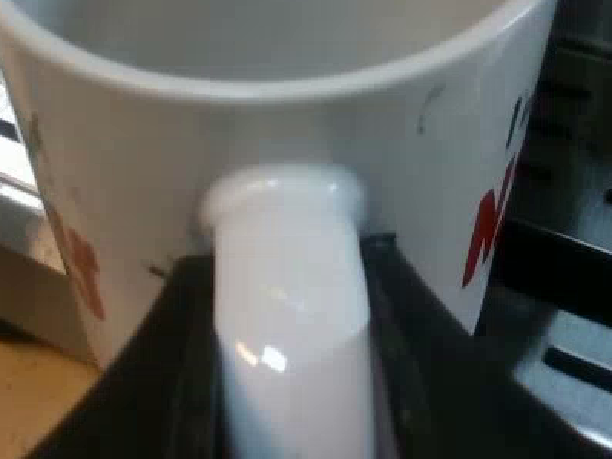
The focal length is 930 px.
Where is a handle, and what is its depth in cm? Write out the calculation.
Pixel: (292, 298)
Edges: (216, 317), (369, 309)
Size in the image = sqrt((369 - 216)^2 + (317 - 309)^2) = 153 px
Actual size ≈ 1.5 cm
Depth = focal length * actual size / size in the image = 930 * 1.5 / 153 = 9.1 cm
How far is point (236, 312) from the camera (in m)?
0.093
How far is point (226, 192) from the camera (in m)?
0.110
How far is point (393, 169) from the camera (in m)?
0.118
